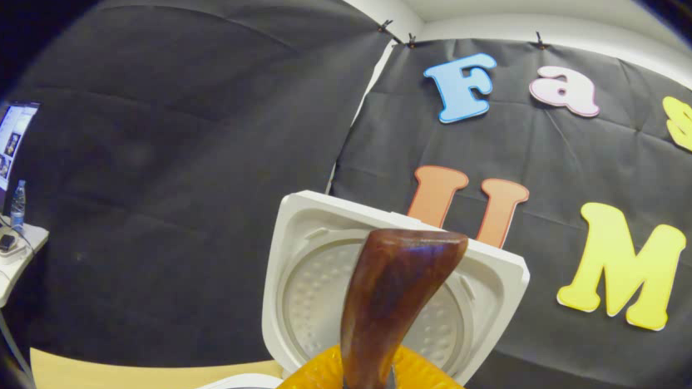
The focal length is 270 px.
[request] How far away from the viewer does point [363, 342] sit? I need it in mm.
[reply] Around 76 mm
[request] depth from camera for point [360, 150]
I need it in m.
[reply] Around 0.887 m
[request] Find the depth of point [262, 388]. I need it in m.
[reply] Around 0.195 m
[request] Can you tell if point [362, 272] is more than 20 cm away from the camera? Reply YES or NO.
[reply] NO
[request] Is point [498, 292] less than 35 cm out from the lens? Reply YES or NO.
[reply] YES
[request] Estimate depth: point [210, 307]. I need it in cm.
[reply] Around 73.3 cm
